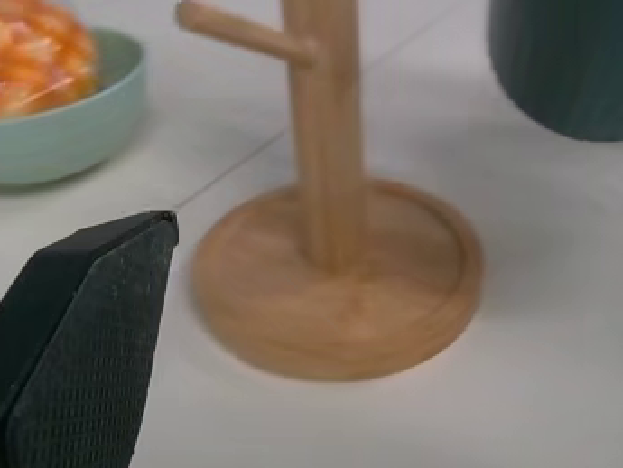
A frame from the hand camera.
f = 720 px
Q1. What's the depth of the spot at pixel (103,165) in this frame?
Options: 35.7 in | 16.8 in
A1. 16.8 in

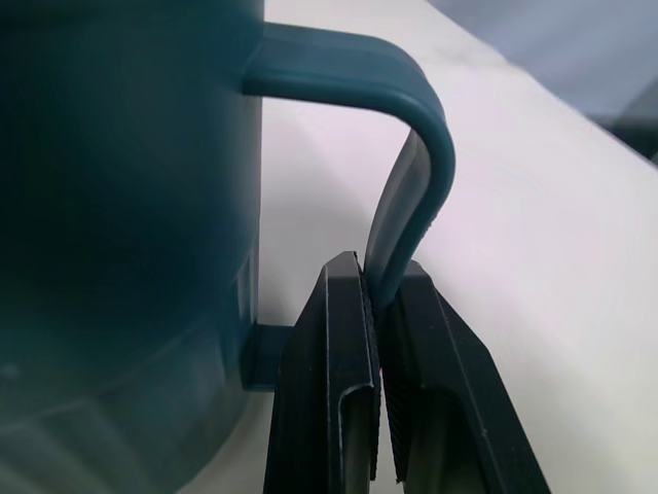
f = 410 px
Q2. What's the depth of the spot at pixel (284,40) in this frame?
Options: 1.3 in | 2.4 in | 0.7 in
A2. 2.4 in

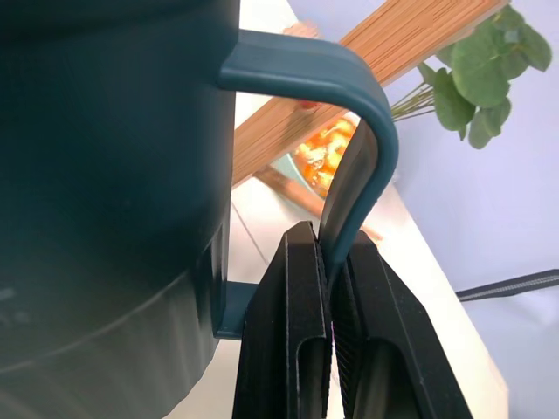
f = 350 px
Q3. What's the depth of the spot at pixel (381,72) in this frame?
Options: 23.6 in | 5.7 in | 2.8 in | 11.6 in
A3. 5.7 in

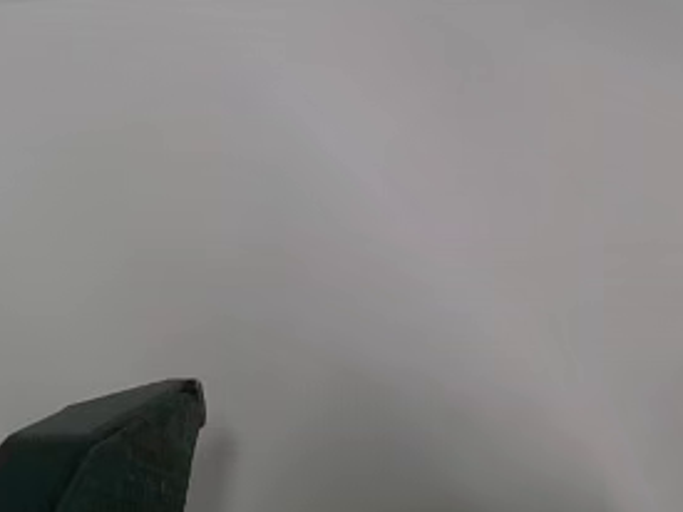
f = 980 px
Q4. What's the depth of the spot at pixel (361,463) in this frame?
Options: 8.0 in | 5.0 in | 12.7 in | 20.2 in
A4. 5.0 in

